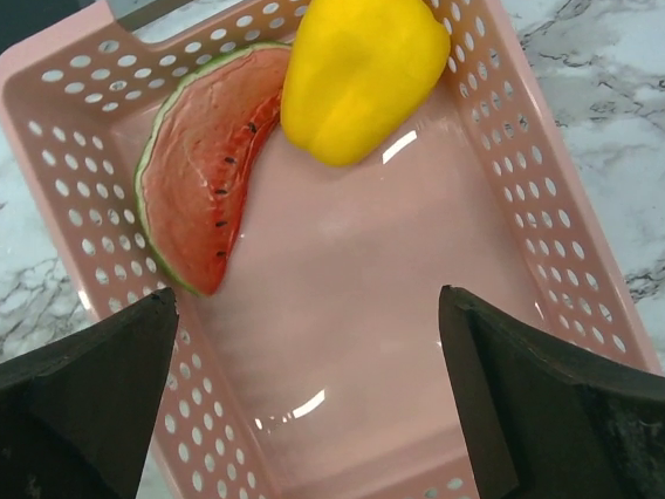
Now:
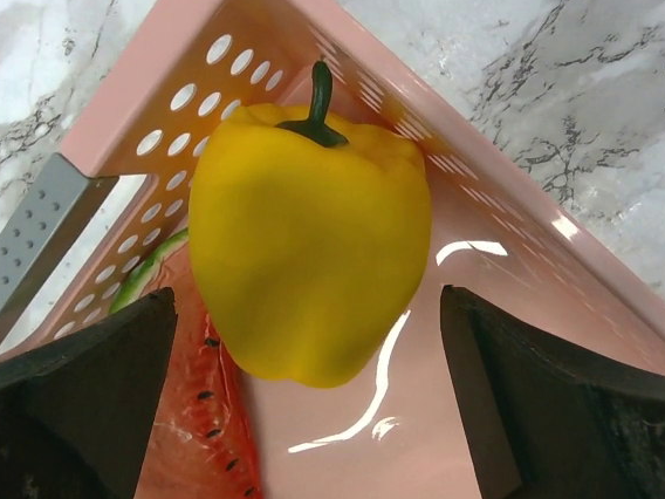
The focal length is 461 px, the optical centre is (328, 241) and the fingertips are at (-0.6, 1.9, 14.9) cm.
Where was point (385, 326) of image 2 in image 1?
[387, 131]
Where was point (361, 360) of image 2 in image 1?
[365, 149]
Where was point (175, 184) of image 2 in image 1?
out of view
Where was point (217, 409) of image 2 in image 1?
[232, 175]
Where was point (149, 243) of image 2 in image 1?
[247, 39]
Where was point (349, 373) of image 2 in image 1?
[351, 151]
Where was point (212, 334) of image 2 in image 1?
[256, 120]
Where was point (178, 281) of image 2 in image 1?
[256, 69]
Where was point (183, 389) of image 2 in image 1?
[219, 146]
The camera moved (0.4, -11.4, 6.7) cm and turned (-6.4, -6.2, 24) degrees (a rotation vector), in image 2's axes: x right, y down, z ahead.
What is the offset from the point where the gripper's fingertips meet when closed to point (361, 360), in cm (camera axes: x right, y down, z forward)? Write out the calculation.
Same point in image 1: (365, 149)
Lens distortion: small
With the camera's turn undone = (365, 149) rotated by (6.4, 6.2, -24) degrees = (363, 76)
Shift in y = 76 - 360 = -284 px
Pixels from centre = 76 - 241 = -165 px
Depth = (focal length · move down - pixels from centre · move ahead) / shift = (461 · (-11.4) - (-165) · 6.7) / (-284) = (-5255.4 - (-1105.5)) / (-284) = -4149.9 / (-284) = 14.6 cm
Right of the camera = (x - centre x) · depth / focal length = (361 - 328) · 14.6 / 461 = 1.0 cm
Down from the camera = (y - centre y) · depth / focal length = (360 - 241) · 14.6 / 461 = 3.8 cm
Offset = (right, down, depth) - fingertips = (1.0, 3.8, 14.6) - (-0.6, 1.9, 14.9) = (1.6, 1.9, -0.3) cm
Is that point where the fingertips would close? yes
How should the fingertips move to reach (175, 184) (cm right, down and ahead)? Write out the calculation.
Same point in image 1: out of view, so can't triangulate
Depth by eye ≈ 15.1 cm
Right of the camera = (x - centre x) · depth / focal length = (175 - 328) · 15.1 / 461 = -5.0 cm
Down from the camera = (y - centre y) · depth / focal length = (184 - 241) · 15.1 / 461 = -1.9 cm
Offset = (right, down, depth) - fingertips = (-5.0, -1.9, 15.1) - (-0.6, 1.9, 14.9) = (-4.4, -3.8, 0.2) cm
Is that point where the fingertips would close? no
